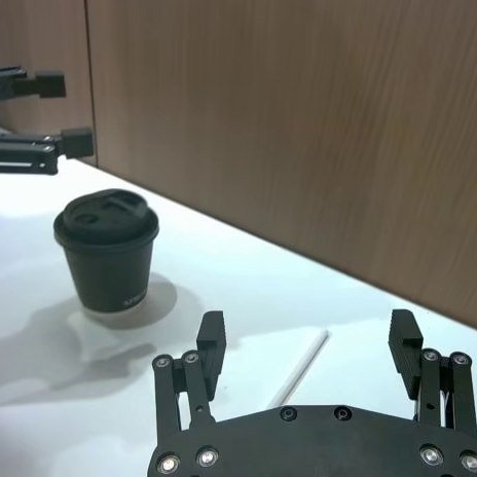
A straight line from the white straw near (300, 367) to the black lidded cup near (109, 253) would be 20.1 centimetres long.
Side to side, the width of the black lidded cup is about 8.3 centimetres.
